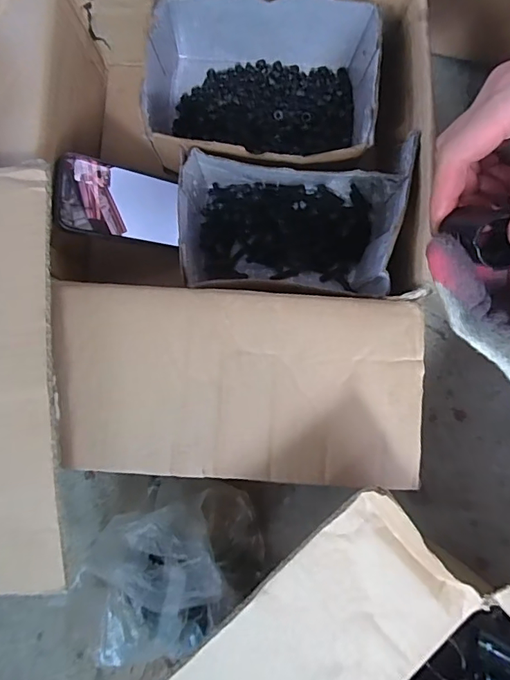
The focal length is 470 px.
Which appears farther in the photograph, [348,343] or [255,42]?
[255,42]

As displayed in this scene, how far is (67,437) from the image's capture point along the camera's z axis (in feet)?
1.133

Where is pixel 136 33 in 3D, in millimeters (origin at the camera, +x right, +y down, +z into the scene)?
(-127, -328, 451)

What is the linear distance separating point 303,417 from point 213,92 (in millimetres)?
354

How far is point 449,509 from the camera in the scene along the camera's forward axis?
50.2 cm

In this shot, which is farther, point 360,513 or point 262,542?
point 262,542

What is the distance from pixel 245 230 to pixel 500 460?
34.6cm

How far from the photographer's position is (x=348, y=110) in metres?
0.470

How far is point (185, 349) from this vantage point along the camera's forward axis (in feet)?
1.155

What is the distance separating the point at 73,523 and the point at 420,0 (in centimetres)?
57.0

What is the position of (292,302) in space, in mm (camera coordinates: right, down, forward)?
(27, -31, 353)

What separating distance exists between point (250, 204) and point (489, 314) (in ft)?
0.926

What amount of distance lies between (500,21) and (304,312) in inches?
15.00

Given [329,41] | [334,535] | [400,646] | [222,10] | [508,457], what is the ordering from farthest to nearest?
[508,457]
[329,41]
[222,10]
[400,646]
[334,535]

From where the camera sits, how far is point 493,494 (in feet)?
1.653

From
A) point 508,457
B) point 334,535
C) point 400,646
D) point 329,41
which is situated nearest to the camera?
point 334,535

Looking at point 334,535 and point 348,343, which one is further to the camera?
point 348,343

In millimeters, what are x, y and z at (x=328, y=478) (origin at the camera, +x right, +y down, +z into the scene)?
(52, 96, 361)

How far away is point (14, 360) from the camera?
320mm

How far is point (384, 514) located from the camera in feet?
1.021

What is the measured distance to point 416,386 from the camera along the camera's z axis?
360 mm

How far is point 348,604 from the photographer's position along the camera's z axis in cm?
32.2

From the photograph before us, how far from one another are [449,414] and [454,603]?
195 millimetres
